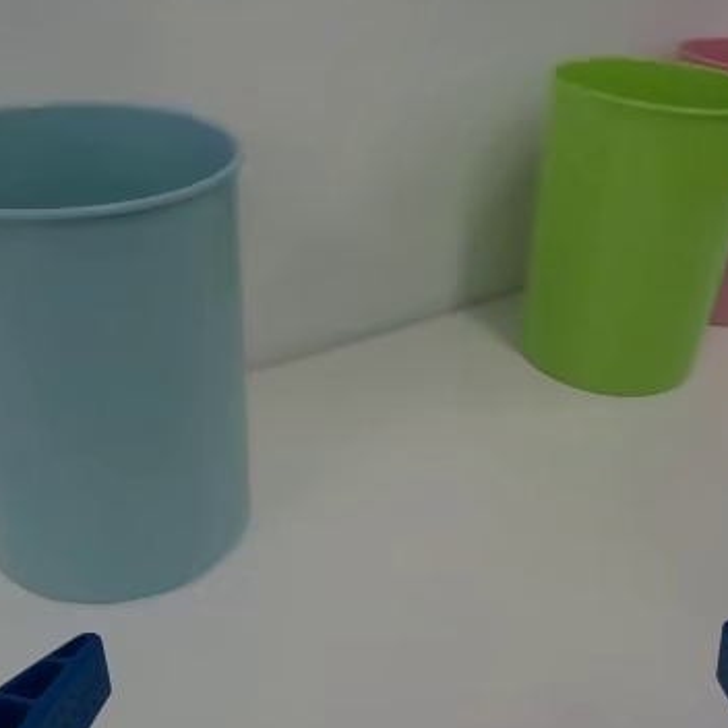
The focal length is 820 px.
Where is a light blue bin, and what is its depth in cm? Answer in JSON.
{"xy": [94, 375], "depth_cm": 35.2}
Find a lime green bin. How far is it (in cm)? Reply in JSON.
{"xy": [631, 232], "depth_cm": 57.0}
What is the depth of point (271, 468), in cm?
53.7
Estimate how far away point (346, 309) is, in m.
0.662
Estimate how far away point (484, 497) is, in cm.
53.0
